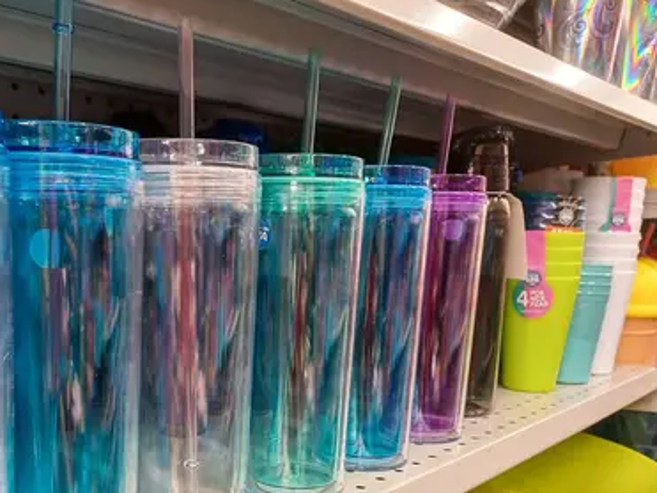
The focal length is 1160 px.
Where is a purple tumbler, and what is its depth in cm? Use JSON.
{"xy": [447, 304], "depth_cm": 75.4}
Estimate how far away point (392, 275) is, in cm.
67.9
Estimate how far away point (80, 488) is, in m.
0.52
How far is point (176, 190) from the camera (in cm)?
53.3
